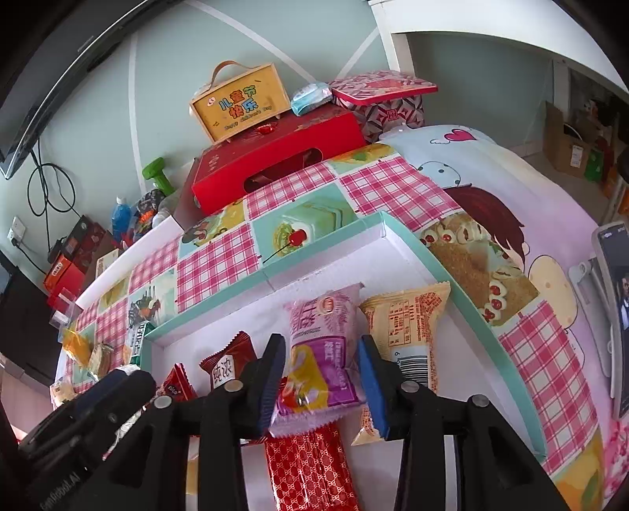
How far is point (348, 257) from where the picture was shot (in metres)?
0.22

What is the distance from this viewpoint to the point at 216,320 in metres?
0.23

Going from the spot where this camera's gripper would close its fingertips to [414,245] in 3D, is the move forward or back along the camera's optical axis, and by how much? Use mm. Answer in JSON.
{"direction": "forward", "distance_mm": 53}

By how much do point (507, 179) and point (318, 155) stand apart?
1.039ft

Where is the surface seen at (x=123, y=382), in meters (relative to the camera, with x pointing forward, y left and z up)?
(0.090, 0.106, -0.057)

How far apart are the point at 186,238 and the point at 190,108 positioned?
1.079 ft

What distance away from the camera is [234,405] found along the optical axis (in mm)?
70

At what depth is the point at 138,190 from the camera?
0.54 meters

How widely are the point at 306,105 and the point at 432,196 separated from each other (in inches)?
14.00

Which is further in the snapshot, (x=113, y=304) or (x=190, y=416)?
(x=113, y=304)

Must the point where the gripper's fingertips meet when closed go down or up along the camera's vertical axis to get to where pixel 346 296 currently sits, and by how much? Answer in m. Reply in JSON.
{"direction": "up", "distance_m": 0.023}

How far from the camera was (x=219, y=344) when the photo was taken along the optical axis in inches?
8.47

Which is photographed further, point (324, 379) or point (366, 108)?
point (366, 108)

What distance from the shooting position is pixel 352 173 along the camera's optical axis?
28.8 cm

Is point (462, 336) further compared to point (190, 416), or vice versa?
point (462, 336)

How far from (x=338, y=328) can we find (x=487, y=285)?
12.5cm

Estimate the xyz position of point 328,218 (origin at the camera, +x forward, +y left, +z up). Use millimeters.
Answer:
(265, -10, 66)

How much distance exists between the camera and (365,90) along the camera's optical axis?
1.194 ft

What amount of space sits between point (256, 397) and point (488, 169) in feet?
1.07

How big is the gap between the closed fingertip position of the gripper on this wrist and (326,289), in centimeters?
8.7

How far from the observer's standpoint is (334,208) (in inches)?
10.59

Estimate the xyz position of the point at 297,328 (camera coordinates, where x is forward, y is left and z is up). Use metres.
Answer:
(0.152, 0.013, -0.032)

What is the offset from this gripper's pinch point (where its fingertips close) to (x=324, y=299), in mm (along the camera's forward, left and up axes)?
(35, -3, 21)

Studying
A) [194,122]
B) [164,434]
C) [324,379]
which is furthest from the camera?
[194,122]

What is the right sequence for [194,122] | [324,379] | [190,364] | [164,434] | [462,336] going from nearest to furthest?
[164,434]
[324,379]
[462,336]
[190,364]
[194,122]

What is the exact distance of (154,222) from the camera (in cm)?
41.4

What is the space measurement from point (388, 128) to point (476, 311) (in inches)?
19.01
